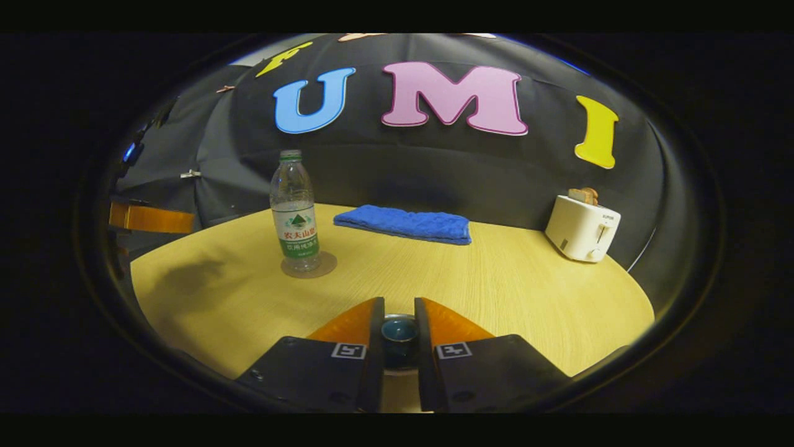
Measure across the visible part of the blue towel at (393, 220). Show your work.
Physical span ≈ 34.3 cm
Edges: (340, 214), (468, 230)
Span in the image = √((468 - 340)² + (230 - 214)²) = 129 px
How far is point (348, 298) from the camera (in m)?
0.24
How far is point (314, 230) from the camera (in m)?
0.29
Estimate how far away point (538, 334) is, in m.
0.17
